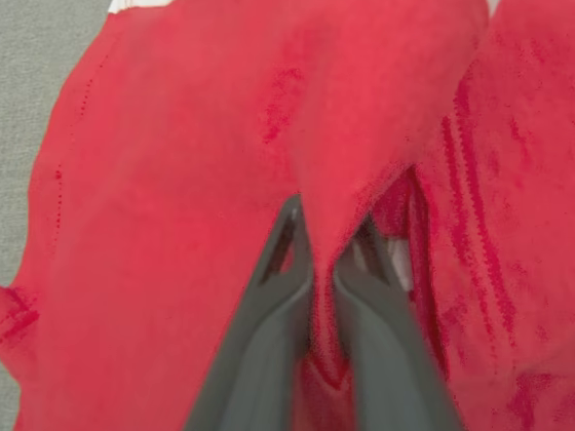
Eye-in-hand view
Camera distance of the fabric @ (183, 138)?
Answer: 13.1cm
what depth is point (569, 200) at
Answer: 14.5cm
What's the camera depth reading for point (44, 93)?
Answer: 26.2cm
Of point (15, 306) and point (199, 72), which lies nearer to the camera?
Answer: point (199, 72)
